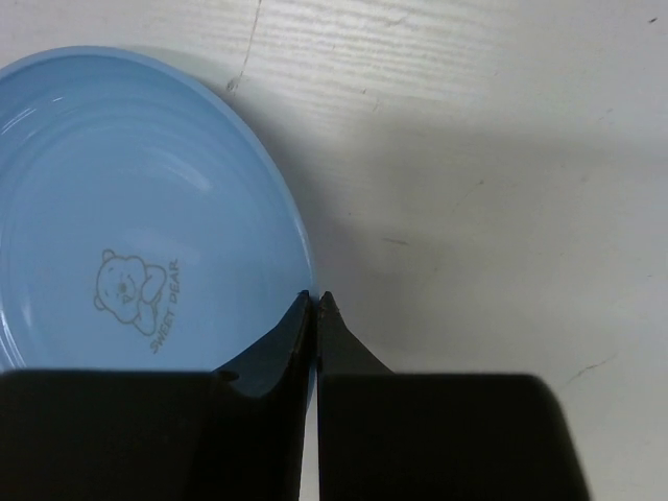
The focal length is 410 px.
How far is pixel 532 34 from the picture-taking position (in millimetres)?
150

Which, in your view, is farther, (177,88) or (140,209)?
(140,209)

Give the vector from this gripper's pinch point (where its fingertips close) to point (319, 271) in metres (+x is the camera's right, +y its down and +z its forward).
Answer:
(0.000, -0.009, 0.043)

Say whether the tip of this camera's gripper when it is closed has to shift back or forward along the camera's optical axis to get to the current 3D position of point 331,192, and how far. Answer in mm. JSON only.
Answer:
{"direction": "forward", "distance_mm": 30}

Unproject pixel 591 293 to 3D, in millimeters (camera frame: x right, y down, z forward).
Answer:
(115, 17, 181)

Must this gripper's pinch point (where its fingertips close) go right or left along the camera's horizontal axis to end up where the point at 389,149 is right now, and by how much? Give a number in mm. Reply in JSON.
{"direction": "right", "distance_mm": 29}

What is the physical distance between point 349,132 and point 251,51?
0.166ft

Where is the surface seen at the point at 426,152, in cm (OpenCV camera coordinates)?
(3.8, -4.3, 16.9)

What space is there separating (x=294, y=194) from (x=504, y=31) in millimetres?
103

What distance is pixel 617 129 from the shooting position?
0.516 feet

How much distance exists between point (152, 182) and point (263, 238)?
5.4 cm

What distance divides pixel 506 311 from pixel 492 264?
0.025m

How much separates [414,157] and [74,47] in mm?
138

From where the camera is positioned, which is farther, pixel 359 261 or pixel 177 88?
pixel 359 261

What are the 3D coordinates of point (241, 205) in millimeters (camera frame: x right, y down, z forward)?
(-38, -21, 168)

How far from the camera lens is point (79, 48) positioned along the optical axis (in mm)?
152

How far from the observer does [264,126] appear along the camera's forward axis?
0.566 ft

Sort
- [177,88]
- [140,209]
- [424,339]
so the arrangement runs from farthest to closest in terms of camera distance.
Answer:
[424,339]
[140,209]
[177,88]

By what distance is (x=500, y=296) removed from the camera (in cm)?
18.7

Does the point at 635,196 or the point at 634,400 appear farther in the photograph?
the point at 634,400

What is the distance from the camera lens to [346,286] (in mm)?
194

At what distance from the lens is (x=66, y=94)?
0.163 meters

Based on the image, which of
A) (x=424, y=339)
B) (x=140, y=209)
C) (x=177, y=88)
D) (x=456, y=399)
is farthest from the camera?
(x=424, y=339)

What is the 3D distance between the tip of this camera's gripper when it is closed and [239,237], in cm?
4.7

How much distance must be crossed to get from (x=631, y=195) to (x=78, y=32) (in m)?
0.238

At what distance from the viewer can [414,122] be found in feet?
0.542

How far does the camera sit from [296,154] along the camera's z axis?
6.89 inches
